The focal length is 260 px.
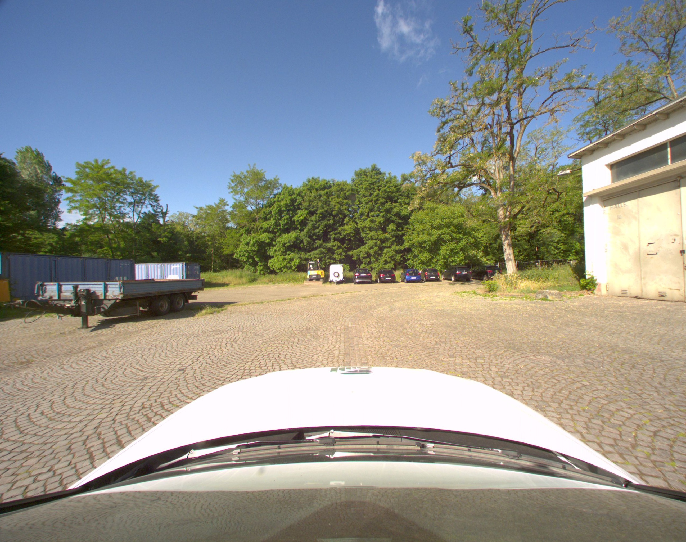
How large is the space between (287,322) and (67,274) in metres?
15.0

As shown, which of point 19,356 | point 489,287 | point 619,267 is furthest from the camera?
point 489,287

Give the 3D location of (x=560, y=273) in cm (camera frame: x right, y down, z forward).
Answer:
(1023, 18, 1232)

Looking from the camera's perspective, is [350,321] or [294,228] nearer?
[350,321]

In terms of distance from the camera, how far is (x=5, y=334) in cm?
707

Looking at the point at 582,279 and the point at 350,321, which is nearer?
the point at 350,321

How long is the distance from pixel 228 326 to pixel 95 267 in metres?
14.7

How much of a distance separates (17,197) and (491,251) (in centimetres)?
6068

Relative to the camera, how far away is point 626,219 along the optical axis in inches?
349

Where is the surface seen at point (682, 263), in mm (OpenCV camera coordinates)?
(9687, -154, 7429)

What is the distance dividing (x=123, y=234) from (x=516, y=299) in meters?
43.1

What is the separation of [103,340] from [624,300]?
1517 cm

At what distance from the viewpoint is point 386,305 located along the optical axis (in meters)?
10.7

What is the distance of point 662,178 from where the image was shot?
308 inches

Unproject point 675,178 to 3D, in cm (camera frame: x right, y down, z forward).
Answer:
(957, -262, 749)

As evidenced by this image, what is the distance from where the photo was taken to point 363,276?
25575 mm

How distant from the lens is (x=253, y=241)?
37534mm

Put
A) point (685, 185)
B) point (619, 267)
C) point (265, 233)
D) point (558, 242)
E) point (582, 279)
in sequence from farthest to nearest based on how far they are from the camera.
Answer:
point (265, 233) → point (558, 242) → point (582, 279) → point (619, 267) → point (685, 185)

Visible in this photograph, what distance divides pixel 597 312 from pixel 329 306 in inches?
335

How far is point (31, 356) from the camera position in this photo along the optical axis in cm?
524

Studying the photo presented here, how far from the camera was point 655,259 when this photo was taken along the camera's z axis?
805 cm

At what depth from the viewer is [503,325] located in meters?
6.00
